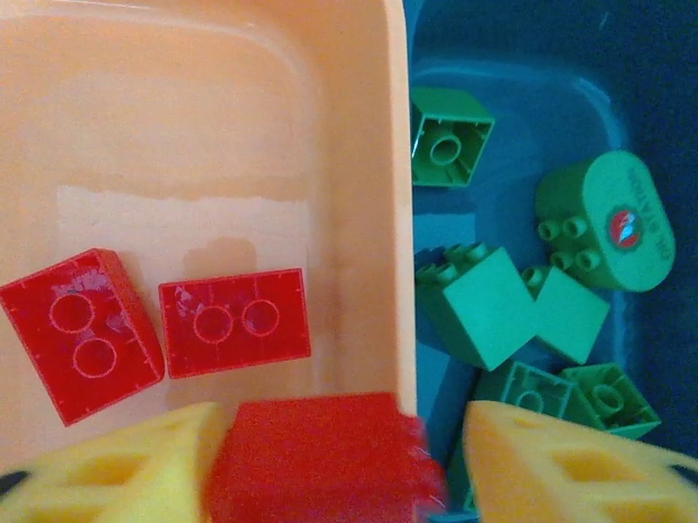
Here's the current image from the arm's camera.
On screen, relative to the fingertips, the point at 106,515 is lower.
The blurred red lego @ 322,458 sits 7.8 cm from the camera.
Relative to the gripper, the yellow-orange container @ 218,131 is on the left.
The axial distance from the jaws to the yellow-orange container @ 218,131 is 11.2 cm.
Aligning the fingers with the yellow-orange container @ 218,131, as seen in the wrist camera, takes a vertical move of 4.4 cm up.
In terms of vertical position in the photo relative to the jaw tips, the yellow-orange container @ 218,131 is further up.
